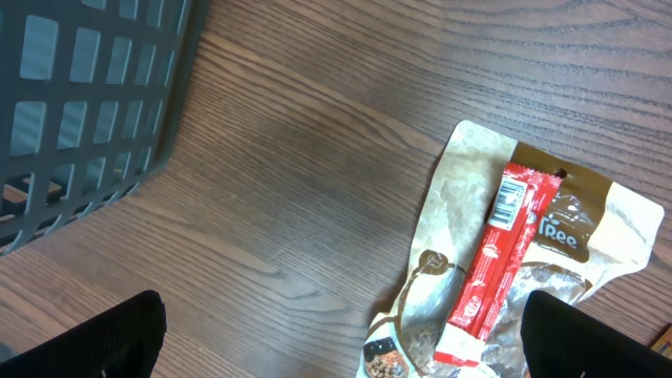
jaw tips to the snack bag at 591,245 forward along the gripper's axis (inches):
5
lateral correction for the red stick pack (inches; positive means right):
+5
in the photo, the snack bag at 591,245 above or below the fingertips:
above
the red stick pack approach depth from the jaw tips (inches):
5
